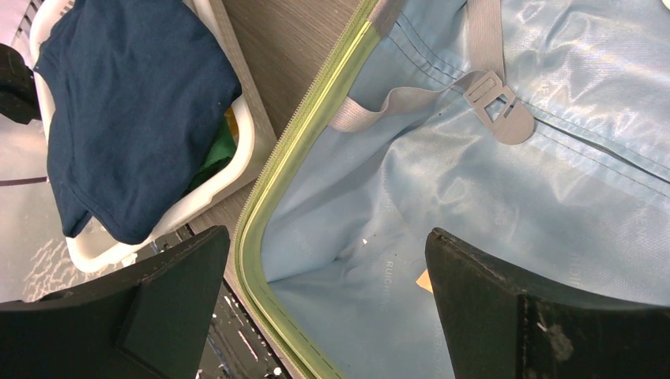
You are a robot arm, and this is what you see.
Q: I want a half-size crop that includes the luggage seen at (522, 165). Which half do I discard, right or left?
[A] right
[B] left
A: [B] left
Q: Which way should the gripper drift, right or left, to bump into the luggage seen at (522, 165)?
[A] left
[B] right
A: [B] right
